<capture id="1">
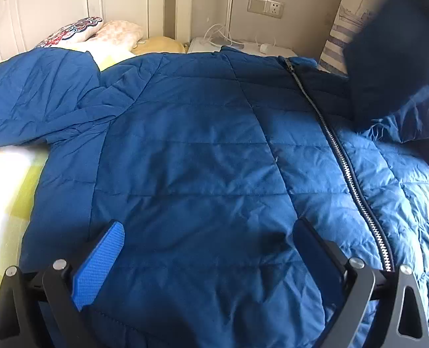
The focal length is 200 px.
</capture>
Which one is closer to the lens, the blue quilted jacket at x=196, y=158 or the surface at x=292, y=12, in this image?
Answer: blue quilted jacket at x=196, y=158
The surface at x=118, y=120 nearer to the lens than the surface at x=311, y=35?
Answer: Yes
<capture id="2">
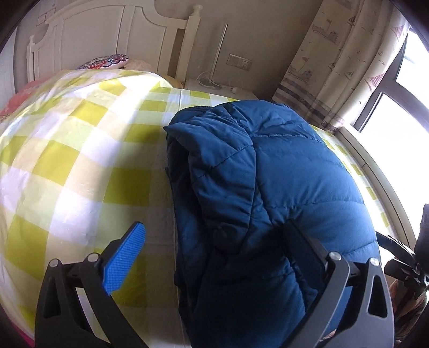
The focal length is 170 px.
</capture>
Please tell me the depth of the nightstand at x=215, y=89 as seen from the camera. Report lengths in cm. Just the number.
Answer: 97.6
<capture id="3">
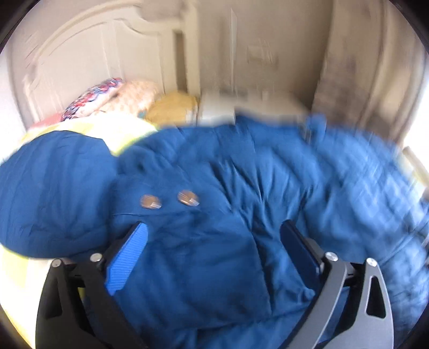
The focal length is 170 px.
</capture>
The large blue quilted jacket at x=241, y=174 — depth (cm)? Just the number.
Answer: 16.6
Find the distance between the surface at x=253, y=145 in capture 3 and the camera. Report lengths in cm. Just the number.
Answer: 19.8
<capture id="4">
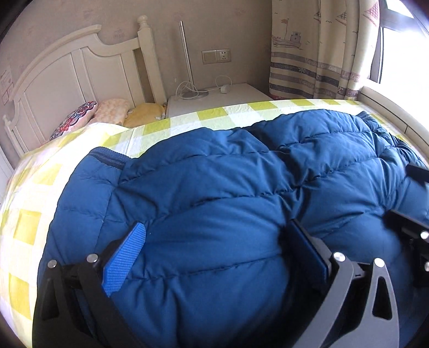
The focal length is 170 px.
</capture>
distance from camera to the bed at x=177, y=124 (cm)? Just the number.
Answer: 32.7
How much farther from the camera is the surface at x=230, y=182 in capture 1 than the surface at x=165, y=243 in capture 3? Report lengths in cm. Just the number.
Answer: 2.6
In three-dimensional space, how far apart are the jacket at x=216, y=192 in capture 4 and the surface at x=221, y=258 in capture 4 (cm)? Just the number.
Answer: 4.9
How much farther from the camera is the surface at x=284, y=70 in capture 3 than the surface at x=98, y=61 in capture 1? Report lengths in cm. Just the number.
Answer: 52.1
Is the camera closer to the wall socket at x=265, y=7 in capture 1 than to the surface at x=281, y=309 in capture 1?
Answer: No
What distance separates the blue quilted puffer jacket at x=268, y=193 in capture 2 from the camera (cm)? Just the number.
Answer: 12.0
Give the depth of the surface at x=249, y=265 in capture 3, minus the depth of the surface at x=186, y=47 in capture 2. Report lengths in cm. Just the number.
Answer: -72.0
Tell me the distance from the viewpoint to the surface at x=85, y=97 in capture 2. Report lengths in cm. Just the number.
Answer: 21.3
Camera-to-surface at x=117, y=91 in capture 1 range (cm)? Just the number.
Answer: 19.1
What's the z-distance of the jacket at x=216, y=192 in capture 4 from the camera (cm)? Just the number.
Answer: 12.5
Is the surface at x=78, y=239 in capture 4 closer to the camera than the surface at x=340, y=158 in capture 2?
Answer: Yes
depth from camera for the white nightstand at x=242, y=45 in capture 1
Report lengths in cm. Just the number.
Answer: 79.3
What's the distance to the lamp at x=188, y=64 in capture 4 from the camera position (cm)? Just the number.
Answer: 82.7
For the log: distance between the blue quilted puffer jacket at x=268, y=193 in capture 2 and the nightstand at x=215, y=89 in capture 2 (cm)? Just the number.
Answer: 104.0
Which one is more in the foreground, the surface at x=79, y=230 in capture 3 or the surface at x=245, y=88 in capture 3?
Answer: surface at x=79, y=230 in capture 3
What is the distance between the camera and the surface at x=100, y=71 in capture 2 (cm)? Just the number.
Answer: 29.9
